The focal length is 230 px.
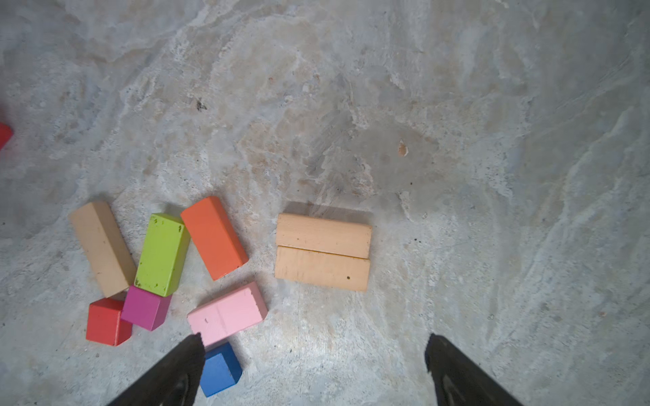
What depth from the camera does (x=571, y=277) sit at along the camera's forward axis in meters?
0.183

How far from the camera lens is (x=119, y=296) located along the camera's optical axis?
0.689 feet

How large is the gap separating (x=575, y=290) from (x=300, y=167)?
24.2cm

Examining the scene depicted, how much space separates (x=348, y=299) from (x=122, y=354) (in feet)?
0.712

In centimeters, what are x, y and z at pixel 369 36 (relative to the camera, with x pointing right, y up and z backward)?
(4.5, 13.9, -18.5)

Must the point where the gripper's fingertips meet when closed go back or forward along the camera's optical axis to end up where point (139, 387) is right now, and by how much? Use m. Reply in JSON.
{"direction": "back", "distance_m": 0.028}

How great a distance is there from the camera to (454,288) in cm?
19.0

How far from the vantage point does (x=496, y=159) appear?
0.600 ft

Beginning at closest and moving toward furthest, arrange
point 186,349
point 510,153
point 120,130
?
1. point 186,349
2. point 510,153
3. point 120,130

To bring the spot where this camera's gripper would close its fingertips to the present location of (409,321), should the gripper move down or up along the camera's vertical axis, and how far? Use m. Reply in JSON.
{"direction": "down", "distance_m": 0.032}

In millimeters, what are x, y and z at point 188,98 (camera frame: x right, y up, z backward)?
(-109, 98, -198)

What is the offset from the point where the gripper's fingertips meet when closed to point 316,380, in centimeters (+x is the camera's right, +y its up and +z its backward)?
(0.4, -8.3, -10.7)

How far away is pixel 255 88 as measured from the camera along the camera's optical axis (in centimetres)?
19.3

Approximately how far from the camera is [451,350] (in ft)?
0.260

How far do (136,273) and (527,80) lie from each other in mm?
349

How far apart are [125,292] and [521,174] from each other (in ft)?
1.165

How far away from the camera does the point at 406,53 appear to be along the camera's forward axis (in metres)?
0.184

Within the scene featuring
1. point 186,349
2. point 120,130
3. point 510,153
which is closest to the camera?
point 186,349

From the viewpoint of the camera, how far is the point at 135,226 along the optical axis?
0.207 m

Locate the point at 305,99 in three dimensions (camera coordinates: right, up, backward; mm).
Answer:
(-7, 94, -191)

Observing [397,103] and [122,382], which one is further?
[122,382]

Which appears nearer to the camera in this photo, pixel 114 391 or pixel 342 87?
pixel 342 87

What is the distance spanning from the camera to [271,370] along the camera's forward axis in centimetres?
20.4

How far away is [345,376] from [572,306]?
194mm

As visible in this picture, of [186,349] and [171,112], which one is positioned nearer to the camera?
[186,349]

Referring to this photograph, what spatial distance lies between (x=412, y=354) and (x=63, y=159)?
353 millimetres

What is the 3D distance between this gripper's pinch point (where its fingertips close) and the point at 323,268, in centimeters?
8.9
